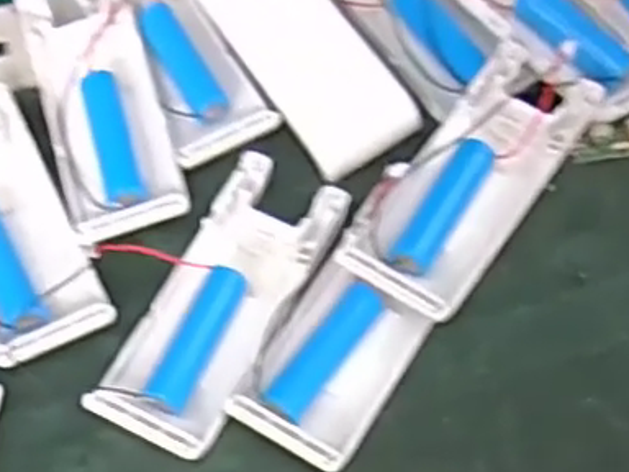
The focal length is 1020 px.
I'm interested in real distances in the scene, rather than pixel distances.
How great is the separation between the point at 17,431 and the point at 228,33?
0.16 m

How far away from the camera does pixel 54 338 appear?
313mm

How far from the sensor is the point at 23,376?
1.027ft

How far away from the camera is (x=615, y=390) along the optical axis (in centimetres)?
32.3

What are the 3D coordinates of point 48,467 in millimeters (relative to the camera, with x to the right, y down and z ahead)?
(-82, 71, 302)

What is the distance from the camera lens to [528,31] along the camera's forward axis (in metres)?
0.38

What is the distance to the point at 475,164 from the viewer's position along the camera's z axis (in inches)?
13.21

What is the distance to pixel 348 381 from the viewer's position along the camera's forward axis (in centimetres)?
31.6

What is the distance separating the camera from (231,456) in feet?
1.00

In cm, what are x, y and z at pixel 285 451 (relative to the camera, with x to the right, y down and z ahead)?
(-0.9, 6.5, 30.2)

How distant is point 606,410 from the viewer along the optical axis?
0.32 meters

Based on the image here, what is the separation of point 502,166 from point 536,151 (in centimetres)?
1.2

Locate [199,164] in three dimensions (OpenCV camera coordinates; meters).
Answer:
(-0.041, -0.024, 0.354)

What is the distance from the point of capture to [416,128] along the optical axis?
0.36m
